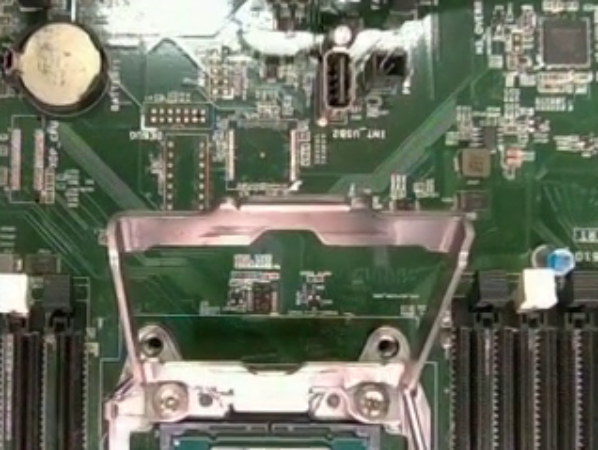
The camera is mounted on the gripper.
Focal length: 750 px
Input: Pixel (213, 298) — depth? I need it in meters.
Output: Around 0.178 m
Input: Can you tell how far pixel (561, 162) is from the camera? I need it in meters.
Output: Around 0.188 m
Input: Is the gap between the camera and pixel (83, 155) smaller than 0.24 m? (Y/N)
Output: Y
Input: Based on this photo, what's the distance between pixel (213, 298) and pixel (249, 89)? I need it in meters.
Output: Around 0.051 m
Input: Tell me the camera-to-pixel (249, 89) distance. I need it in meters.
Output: Around 0.182 m
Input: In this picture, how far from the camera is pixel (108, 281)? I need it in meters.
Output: Around 0.175 m
